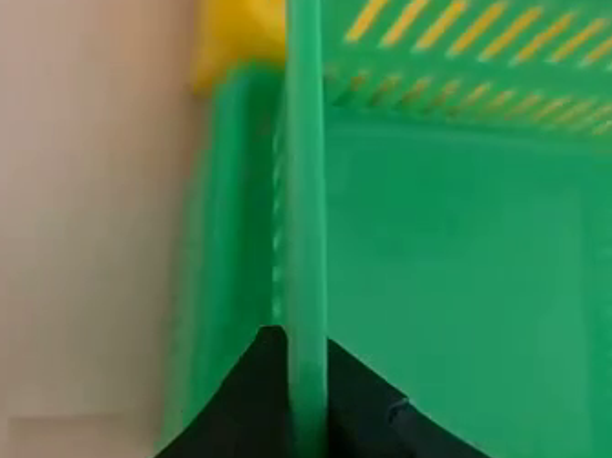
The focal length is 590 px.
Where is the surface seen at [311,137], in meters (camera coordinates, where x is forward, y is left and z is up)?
(0.091, -0.001, 0.014)

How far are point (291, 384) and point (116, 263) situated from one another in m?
0.108

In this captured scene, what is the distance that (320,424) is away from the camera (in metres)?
0.077

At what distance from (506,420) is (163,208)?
125 mm

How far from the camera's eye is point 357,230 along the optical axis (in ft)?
0.584

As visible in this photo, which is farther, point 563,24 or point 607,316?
point 607,316

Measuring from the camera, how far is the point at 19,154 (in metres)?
0.160

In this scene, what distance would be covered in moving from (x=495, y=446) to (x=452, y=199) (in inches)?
3.03

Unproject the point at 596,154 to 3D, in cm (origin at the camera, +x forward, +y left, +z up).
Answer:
(21.1, -9.6, 2.5)

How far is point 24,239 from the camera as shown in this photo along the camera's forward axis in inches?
6.26

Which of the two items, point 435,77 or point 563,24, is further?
point 435,77

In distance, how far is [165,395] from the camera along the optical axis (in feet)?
0.586

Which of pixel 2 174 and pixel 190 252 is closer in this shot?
pixel 2 174

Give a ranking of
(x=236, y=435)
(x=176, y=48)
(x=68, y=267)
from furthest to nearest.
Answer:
(x=176, y=48) → (x=68, y=267) → (x=236, y=435)

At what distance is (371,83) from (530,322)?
0.092 meters

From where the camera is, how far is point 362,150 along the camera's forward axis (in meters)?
0.181

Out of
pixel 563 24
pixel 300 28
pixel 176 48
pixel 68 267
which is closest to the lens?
pixel 300 28

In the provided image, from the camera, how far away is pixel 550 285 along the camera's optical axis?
0.200 metres

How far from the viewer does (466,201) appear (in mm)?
193

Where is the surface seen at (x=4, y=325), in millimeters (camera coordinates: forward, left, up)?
(155, 83, -27)

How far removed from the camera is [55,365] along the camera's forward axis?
0.530 ft

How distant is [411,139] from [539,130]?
1.70 inches

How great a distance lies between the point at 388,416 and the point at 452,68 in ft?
0.372
